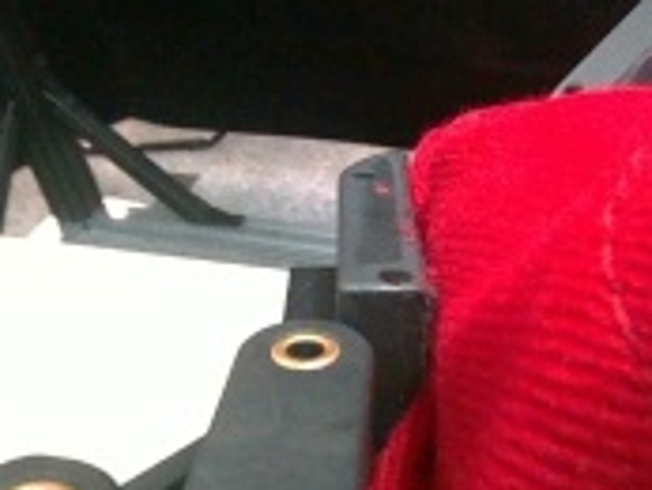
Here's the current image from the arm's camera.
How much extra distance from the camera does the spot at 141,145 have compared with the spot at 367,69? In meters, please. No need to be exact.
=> 0.57 meters
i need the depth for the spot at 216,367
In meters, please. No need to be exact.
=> 0.48 meters
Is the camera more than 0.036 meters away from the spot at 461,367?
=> Yes
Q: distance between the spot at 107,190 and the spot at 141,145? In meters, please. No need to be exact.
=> 0.20 meters
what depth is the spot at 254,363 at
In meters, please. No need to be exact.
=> 0.08 meters
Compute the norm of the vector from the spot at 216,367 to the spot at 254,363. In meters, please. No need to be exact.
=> 0.42 meters
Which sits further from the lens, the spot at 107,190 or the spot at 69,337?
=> The spot at 107,190
